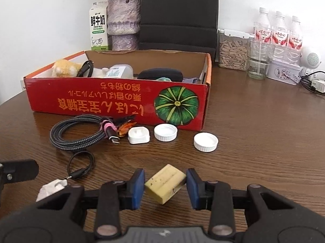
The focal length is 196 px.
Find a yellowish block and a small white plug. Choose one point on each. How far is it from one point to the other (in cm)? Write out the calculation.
Yellowish block: pixel (165, 183), depth ≈ 14.1 cm
Small white plug: pixel (138, 135), depth ≈ 25.2 cm
Gap in the image plane ≈ 4.6 cm
Depth gap = 25.2 - 14.1 = 11.1 cm
Distance = √(gap in the image plane² + depth gap²) = √(4.6² + 11.1²) = 12.0 cm
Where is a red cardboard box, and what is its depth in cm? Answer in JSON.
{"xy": [112, 103], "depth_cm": 27.8}
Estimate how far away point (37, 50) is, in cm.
91.3
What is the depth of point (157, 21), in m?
0.582
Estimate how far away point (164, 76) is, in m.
0.294
